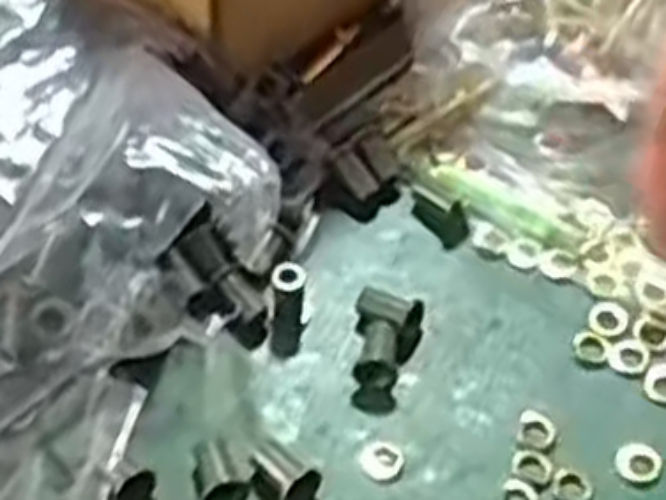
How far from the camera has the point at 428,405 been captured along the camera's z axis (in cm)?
41.6

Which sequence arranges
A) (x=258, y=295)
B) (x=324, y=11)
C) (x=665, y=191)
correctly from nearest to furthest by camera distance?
1. (x=665, y=191)
2. (x=258, y=295)
3. (x=324, y=11)

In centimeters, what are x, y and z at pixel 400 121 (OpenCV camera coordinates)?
(2.6, -5.0, 49.4)

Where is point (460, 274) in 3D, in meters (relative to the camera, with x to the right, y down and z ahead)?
(0.044, 0.009, 0.446)

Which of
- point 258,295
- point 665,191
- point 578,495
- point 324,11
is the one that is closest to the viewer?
point 665,191

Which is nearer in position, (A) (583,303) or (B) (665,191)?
(B) (665,191)

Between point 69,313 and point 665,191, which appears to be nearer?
point 665,191

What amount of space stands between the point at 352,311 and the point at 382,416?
0.041 m

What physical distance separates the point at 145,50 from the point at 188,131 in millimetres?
74

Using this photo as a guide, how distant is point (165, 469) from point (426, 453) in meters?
0.082

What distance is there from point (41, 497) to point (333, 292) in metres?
0.124

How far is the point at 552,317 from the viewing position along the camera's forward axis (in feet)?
1.427

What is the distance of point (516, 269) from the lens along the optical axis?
1.466 ft

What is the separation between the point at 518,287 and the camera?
1.452 feet

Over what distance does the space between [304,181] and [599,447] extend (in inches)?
5.75

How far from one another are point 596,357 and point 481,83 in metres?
0.111

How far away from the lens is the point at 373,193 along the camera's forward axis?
18.24 inches

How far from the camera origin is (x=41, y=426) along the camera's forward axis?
0.393 meters

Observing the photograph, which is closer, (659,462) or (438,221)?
(659,462)

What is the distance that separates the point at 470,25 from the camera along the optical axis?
18.45 inches

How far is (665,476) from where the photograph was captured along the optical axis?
1.291 ft

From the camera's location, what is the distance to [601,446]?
15.86 inches

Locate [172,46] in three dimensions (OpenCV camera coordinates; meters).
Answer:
(-0.057, -0.072, 0.452)
